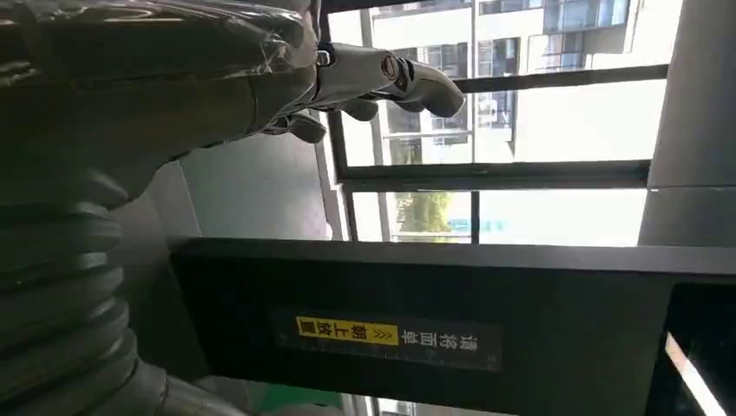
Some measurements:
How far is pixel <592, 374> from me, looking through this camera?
0.27 m
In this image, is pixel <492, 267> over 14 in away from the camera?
nope
